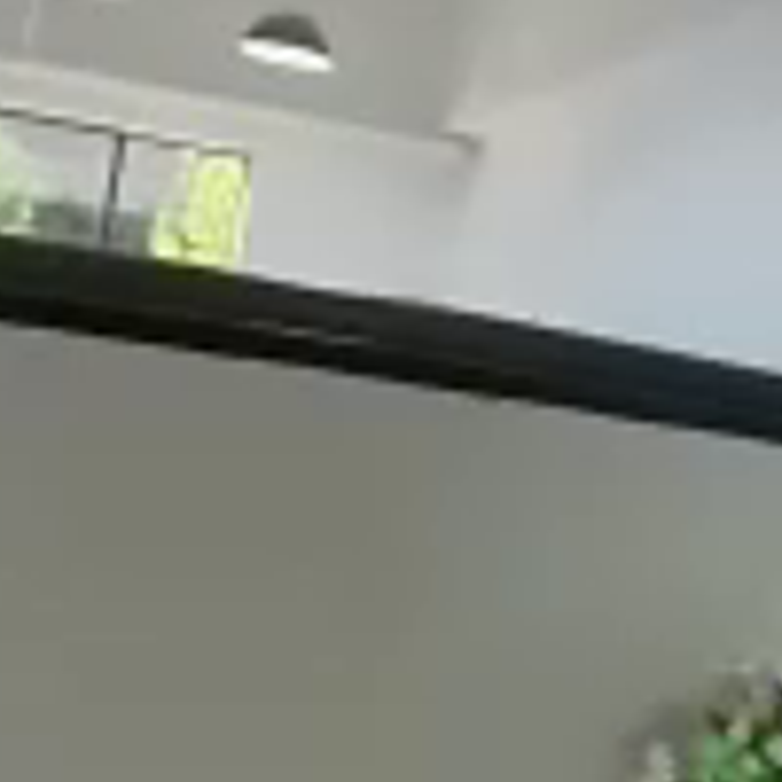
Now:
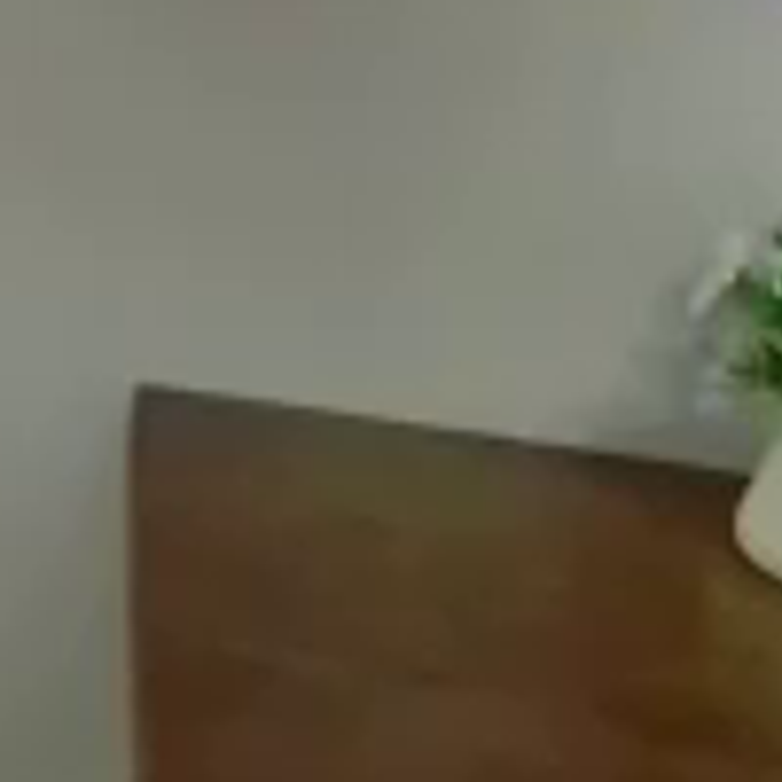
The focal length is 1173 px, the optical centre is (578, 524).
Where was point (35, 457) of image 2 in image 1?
out of view
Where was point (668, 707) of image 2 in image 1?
out of view
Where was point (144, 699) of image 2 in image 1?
out of view
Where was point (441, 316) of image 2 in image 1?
out of view
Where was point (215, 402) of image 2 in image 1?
out of view
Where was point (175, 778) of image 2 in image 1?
out of view
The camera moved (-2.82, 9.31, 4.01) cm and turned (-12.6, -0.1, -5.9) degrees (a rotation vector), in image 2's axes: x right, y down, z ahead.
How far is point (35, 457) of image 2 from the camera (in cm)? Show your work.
Same point in image 1: out of view, so can't triangulate
Estimated depth ≈ 48.4 cm
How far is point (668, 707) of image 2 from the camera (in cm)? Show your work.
Same point in image 1: out of view, so can't triangulate
Estimated depth ≈ 38.0 cm
